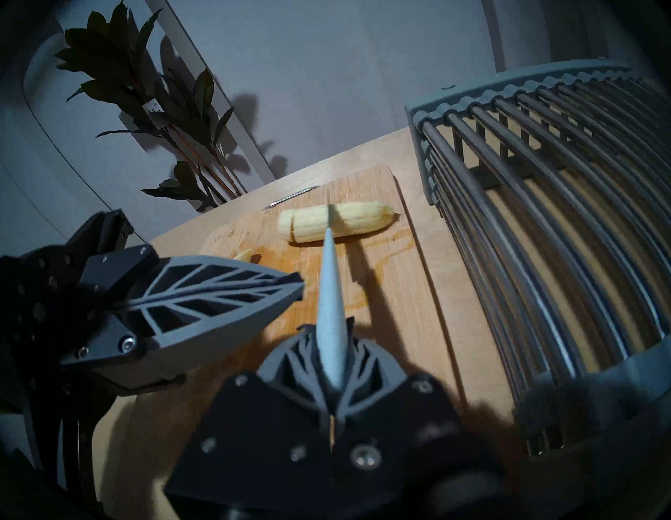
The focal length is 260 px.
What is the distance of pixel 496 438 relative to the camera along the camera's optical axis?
0.107 m

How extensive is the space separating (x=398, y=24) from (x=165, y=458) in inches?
55.33

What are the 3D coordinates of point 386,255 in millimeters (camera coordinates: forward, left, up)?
(191, -38, 3)

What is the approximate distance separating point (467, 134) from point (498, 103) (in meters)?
0.049

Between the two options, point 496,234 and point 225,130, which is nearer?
point 496,234

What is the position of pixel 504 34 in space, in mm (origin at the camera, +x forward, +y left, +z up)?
(1022, -874, 1158)

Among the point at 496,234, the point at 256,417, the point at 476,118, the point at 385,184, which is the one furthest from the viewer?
the point at 385,184

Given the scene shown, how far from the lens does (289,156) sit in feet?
4.987

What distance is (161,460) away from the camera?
146mm

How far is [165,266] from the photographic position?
10.1 centimetres

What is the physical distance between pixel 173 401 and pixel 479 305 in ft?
0.760

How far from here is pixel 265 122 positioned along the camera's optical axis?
1.371 m

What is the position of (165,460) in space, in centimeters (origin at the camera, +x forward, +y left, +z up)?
(14.5, 11.8, -14.0)

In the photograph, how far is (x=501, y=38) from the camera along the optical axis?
1040 millimetres

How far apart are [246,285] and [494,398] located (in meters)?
0.134

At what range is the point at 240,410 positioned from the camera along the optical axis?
6.3 centimetres

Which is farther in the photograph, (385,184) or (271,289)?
(385,184)

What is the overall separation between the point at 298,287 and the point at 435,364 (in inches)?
3.24

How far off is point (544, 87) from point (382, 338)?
0.195 m

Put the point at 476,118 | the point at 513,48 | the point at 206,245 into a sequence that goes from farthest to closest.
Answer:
the point at 513,48 > the point at 206,245 > the point at 476,118

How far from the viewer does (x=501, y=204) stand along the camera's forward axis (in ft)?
0.643

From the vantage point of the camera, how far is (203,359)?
0.094 meters
